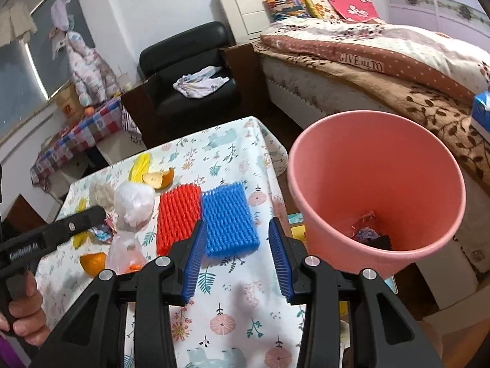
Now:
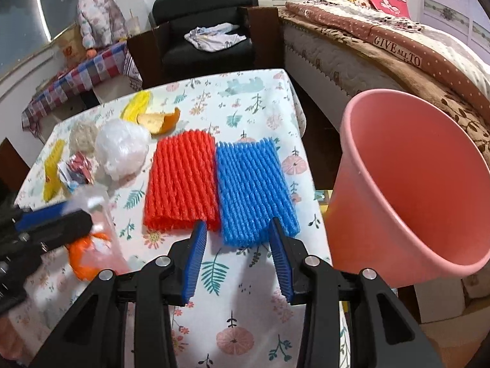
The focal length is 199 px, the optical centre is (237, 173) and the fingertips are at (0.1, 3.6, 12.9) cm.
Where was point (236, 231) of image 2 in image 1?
[216, 246]
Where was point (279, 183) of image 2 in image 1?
[245, 213]
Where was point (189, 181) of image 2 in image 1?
[184, 221]
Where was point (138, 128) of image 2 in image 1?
[144, 186]
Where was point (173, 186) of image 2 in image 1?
[173, 225]
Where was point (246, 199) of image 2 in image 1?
[222, 226]
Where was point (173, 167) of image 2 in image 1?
[172, 213]
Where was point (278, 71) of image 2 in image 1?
[247, 119]
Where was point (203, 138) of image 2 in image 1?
[191, 190]
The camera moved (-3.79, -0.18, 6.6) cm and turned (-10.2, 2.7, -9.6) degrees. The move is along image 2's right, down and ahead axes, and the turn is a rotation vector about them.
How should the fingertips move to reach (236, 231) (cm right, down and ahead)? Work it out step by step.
In image 1: (216, 246)
Lens distortion: too large to triangulate
Depth by eye ≈ 12.3 cm
Right of the camera = (x - centre x) * depth / focal length = (236 - 237) * 12.3 / 199 = -0.1 cm
Down from the camera = (y - centre y) * depth / focal length = (231 - 173) * 12.3 / 199 = 3.6 cm
Offset = (right, down, depth) - fingertips = (-0.1, 3.6, 12.3) - (0.1, 3.6, 12.9) = (-0.2, 0.0, -0.6) cm
Between the fingers? yes
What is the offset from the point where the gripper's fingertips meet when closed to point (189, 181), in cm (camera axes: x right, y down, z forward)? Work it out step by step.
In image 1: (184, 221)
Lens distortion: too large to triangulate
Depth by eye ≈ 15.2 cm
Right of the camera = (x - centre x) * depth / focal length = (189 - 237) * 15.2 / 199 = -3.7 cm
Down from the camera = (y - centre y) * depth / focal length = (181 - 173) * 15.2 / 199 = 0.6 cm
Offset = (right, down, depth) - fingertips = (-3.7, 0.6, 15.2) - (0.1, 3.6, 12.9) = (-3.8, -3.0, 2.3) cm
Between the fingers? no
